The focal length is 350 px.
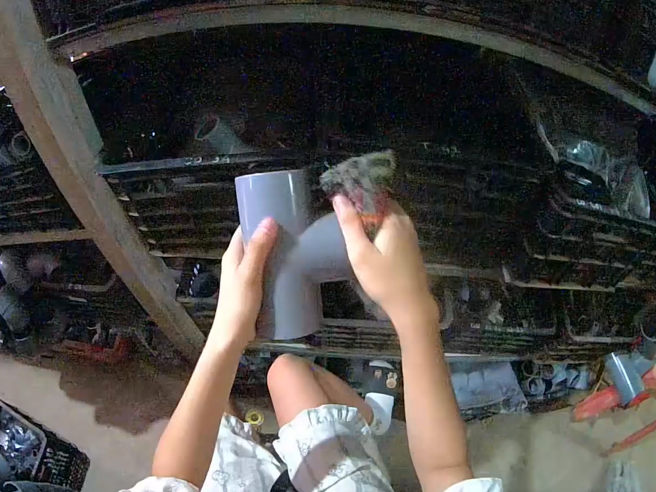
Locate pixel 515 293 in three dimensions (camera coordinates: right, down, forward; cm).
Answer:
(45.2, 10.5, 72.9)

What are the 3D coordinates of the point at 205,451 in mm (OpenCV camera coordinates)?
(-120, 209, 288)

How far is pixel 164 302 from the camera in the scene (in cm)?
67.2

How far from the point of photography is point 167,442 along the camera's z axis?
0.267 m

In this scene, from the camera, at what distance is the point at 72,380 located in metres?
0.962

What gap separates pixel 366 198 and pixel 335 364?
0.756m

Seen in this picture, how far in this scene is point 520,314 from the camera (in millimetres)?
735

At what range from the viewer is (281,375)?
0.582 m

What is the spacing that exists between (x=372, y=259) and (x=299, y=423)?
0.354 m

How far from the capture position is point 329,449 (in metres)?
0.446

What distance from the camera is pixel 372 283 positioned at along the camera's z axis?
0.270 meters

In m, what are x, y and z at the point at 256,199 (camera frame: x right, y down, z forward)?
(-0.060, -0.040, 0.287)

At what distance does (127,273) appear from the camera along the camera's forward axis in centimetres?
61.3

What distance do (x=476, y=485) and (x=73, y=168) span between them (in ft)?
2.046

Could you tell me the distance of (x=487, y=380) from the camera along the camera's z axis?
854 millimetres
